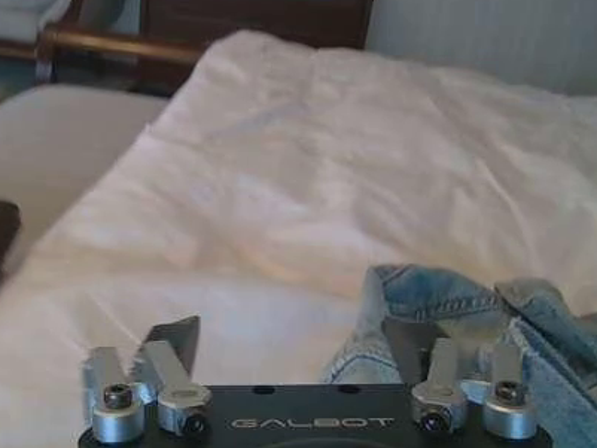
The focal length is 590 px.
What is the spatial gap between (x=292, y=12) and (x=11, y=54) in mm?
1395

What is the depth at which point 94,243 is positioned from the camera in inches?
17.96

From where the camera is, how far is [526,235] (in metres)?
0.636

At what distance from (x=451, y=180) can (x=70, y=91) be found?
109.6 cm

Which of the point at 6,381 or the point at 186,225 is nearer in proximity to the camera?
the point at 6,381

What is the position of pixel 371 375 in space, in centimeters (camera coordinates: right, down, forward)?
(3.5, 7.3, 29.0)

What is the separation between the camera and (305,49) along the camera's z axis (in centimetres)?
146.1

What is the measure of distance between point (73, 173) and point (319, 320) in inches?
29.39

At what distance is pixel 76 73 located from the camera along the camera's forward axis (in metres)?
2.897

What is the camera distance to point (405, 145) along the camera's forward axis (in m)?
0.842

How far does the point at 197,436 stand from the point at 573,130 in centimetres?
120.8

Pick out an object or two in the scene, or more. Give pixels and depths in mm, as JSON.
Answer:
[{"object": "denim collar", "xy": [463, 313], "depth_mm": 411}]

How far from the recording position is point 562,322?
34.9cm

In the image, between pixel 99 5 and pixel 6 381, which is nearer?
pixel 6 381

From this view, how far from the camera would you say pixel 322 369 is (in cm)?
38.1

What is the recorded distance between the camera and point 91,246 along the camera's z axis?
17.75 inches

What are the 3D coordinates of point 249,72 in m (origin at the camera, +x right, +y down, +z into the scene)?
(-0.094, -0.289, 1.103)
